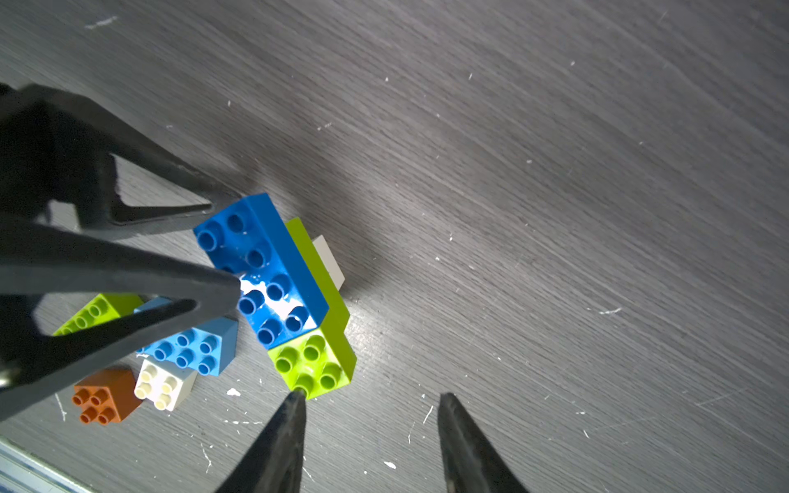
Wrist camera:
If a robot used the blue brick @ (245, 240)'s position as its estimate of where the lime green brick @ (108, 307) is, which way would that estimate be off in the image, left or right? right
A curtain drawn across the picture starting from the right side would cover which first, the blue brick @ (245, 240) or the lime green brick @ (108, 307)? the blue brick
